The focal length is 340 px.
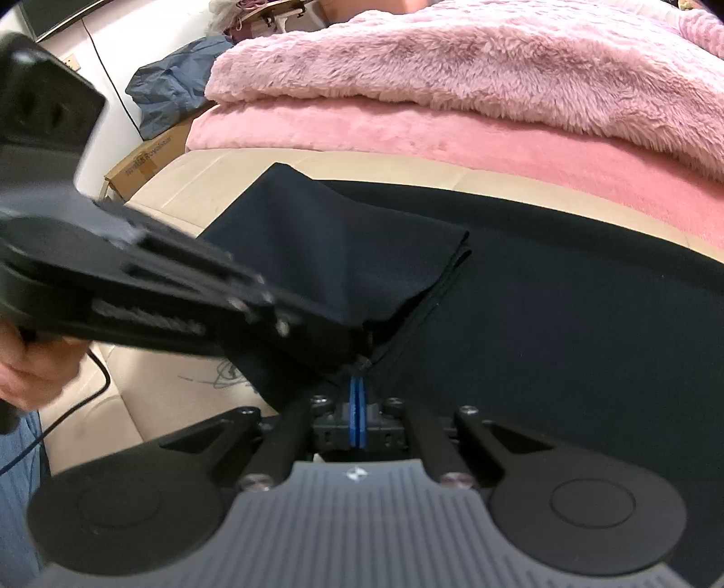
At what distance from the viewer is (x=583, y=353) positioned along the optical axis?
142 millimetres

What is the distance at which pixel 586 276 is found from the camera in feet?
0.544

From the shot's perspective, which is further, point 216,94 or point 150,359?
point 216,94

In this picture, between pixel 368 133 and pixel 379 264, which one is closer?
pixel 379 264

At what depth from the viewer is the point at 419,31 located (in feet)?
0.935

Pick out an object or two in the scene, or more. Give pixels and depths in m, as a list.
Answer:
- cream bench (181, 195): 0.452 m
- cardboard box (140, 168): 1.040 m

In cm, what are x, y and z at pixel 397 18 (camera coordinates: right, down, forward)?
(5.2, -39.2, 33.7)

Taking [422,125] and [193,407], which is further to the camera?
[422,125]

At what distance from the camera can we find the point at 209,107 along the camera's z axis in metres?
1.134

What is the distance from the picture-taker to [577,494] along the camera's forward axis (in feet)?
0.148

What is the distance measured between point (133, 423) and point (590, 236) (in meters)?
0.348

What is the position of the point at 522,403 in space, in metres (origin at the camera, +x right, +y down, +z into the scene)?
(0.074, 0.046, 0.137)

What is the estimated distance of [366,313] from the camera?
19.0cm

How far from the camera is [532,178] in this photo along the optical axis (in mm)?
253

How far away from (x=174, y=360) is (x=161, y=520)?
215 millimetres

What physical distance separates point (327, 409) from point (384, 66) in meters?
0.390

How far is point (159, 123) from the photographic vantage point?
1055mm

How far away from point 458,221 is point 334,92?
303 millimetres
